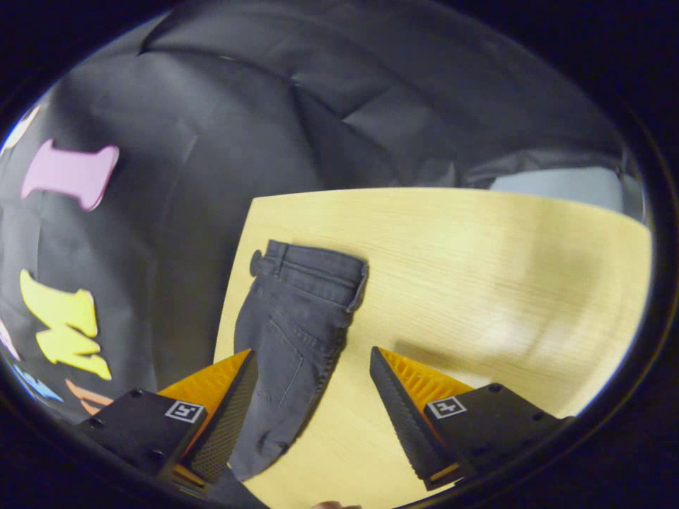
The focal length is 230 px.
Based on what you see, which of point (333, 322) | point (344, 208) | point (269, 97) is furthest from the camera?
point (269, 97)

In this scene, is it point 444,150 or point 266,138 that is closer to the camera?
point 266,138

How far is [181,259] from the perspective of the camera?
0.434 m

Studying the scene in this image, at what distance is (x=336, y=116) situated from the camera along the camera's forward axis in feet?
2.006

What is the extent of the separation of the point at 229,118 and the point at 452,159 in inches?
30.07

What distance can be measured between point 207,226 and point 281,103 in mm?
423

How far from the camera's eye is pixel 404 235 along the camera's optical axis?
0.176m

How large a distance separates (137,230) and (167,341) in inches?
13.18

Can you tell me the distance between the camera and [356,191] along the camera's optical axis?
0.230m

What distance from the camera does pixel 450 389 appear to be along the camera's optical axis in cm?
8.1

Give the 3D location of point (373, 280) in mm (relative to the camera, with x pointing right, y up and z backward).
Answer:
(29, -24, -187)

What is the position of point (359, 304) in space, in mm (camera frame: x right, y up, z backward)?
(18, -49, -191)

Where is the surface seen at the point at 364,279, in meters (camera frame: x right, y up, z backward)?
(0.022, -0.024, -0.189)

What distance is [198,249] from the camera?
0.463 m

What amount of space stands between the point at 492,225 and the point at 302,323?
19.6cm

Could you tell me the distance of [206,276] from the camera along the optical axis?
488 mm

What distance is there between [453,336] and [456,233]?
7.9cm

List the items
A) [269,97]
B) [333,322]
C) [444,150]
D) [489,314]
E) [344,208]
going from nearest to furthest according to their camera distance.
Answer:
[489,314] → [333,322] → [344,208] → [269,97] → [444,150]

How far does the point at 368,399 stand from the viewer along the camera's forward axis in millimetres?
152

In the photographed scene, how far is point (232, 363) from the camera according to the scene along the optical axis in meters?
0.109

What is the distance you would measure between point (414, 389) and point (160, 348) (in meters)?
0.634

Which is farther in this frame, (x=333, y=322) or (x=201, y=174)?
(x=201, y=174)
